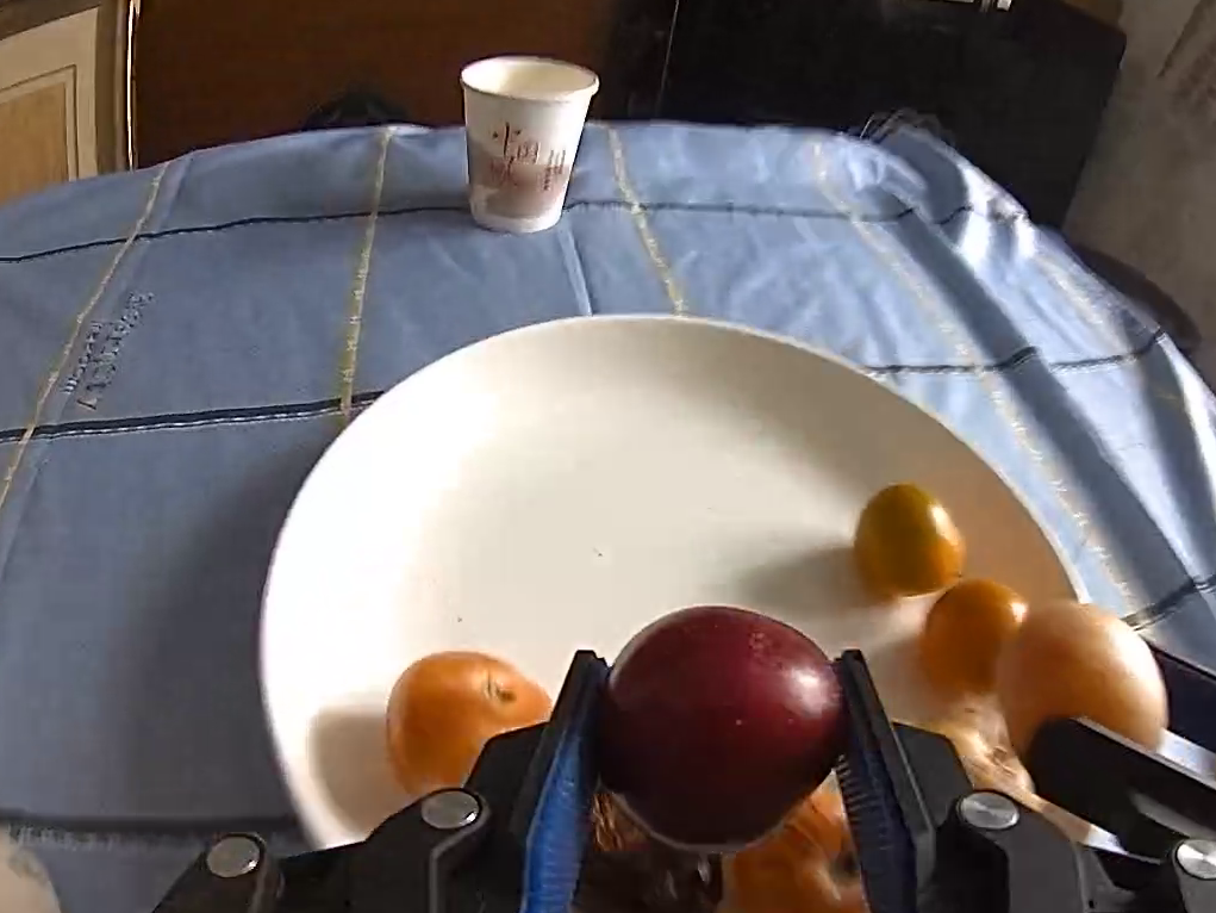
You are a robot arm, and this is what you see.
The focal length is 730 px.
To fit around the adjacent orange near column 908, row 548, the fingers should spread 3.5 cm.
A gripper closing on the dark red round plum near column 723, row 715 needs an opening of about 3.7 cm.
